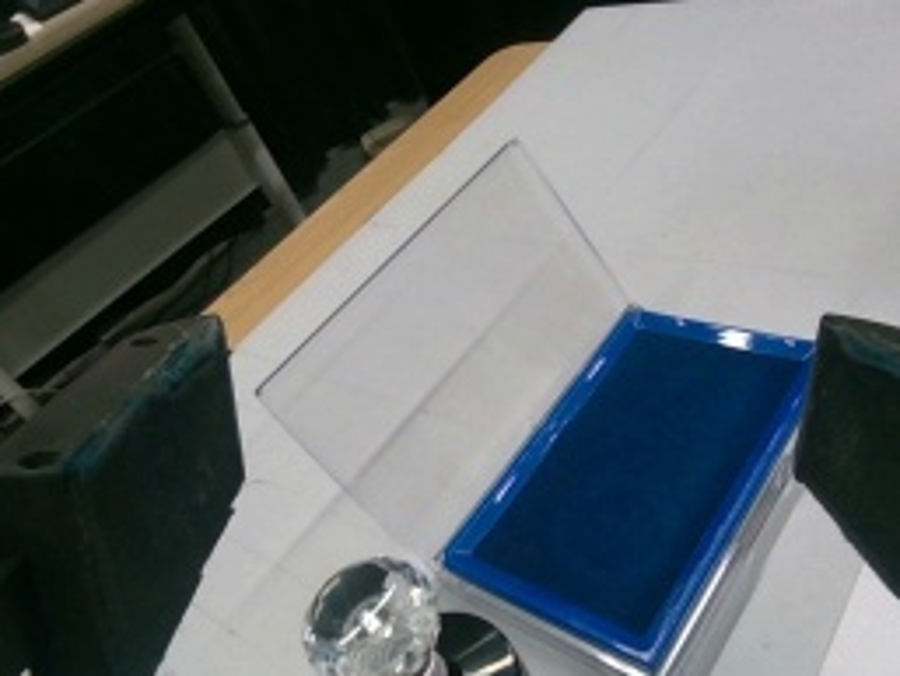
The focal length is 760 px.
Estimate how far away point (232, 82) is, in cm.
177.8
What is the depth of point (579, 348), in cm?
30.1
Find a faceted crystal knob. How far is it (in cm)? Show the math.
Pixel: (372, 611)
Edges: (310, 611), (437, 640)
Size in the image = sqrt((437 - 310)^2 + (640 - 611)^2) = 130 px
Actual size ≈ 3.2 cm
Distance = focal length * actual size / size in the image = 760 * 3.2 / 130 = 18.7 cm
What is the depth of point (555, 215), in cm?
29.3
